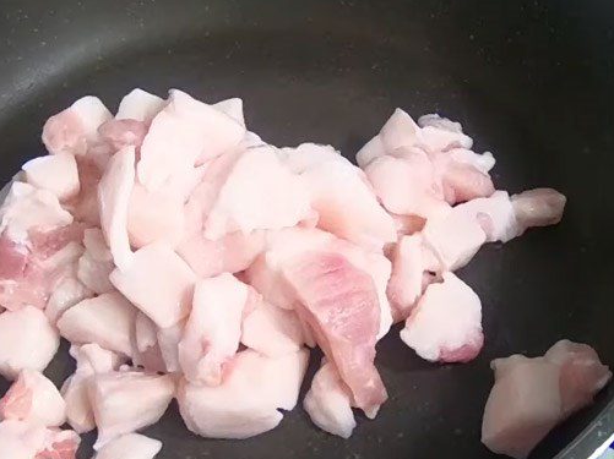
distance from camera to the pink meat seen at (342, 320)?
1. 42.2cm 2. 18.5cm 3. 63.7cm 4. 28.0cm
1
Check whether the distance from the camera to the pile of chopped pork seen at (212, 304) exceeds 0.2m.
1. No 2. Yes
2
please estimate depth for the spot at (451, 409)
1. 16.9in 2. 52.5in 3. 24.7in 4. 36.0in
1
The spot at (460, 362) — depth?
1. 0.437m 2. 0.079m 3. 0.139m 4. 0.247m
1
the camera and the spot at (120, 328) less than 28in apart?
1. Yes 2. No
1
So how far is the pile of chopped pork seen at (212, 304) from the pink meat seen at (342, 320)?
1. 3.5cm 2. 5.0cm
1
